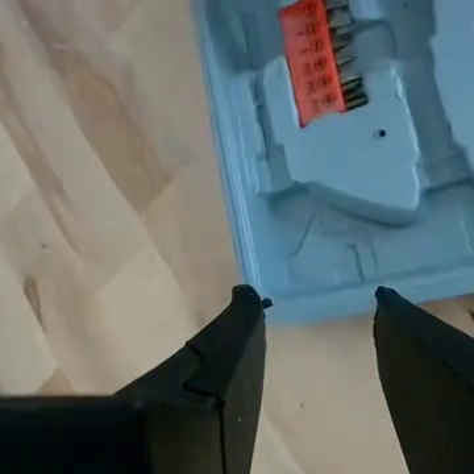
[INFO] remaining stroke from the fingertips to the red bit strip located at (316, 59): 8.2 cm.
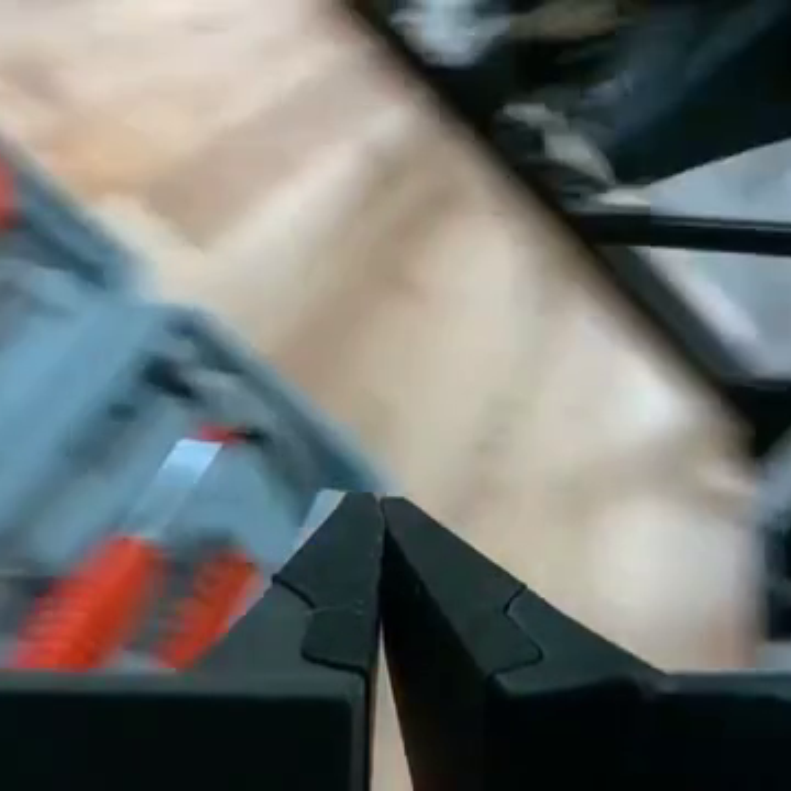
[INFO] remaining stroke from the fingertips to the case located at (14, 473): 10.1 cm.
